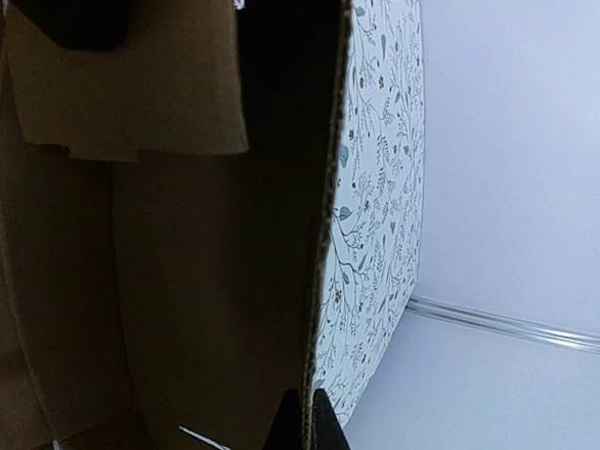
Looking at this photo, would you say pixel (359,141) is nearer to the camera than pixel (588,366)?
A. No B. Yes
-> B
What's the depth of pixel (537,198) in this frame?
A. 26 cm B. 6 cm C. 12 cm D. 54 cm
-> D
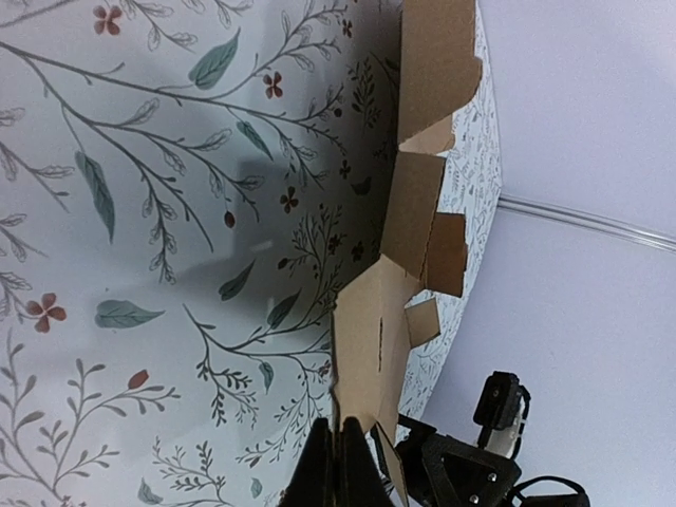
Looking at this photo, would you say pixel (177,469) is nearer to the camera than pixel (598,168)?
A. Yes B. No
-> A
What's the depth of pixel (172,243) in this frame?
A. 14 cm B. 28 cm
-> A
